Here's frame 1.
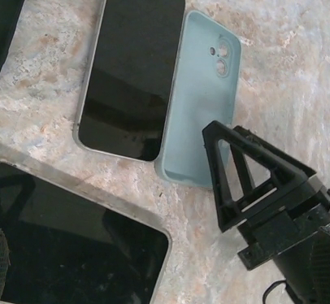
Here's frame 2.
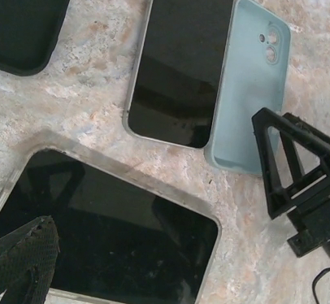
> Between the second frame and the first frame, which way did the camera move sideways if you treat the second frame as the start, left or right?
right
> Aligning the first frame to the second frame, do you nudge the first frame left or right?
right
